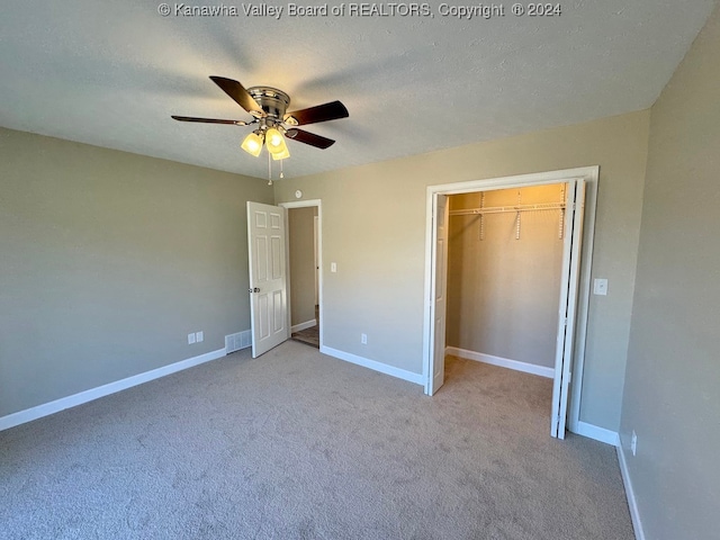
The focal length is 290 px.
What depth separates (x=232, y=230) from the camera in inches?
153

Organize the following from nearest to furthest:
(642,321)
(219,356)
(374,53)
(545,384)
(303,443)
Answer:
(374,53) → (642,321) → (303,443) → (545,384) → (219,356)

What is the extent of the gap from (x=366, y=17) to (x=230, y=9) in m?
0.52

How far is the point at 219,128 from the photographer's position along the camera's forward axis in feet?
7.54

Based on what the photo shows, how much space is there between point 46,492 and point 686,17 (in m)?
3.97

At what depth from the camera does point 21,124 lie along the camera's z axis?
2238 millimetres

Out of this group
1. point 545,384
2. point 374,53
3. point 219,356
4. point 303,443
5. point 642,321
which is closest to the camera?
point 374,53

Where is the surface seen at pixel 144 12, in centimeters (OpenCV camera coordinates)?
(-83, -99, 114)

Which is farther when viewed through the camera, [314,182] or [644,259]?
[314,182]

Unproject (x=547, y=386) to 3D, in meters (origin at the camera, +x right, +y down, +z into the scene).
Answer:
(1.98, 1.23, 3.12)

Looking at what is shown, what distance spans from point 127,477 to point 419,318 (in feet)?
8.49

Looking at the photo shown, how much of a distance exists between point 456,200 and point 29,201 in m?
4.17

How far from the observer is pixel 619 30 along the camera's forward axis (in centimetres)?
122

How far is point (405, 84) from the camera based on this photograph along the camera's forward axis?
5.42 feet

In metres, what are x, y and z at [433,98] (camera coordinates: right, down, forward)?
(0.45, -1.06, 1.81)

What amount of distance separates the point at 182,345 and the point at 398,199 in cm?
301

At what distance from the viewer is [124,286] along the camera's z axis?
2.98 m

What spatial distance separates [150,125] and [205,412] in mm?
2407

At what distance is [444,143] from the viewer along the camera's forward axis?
264 cm

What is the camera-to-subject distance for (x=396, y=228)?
10.5ft

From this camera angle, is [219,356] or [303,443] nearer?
[303,443]

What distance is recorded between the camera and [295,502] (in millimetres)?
1736

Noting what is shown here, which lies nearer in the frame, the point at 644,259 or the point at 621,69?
the point at 621,69
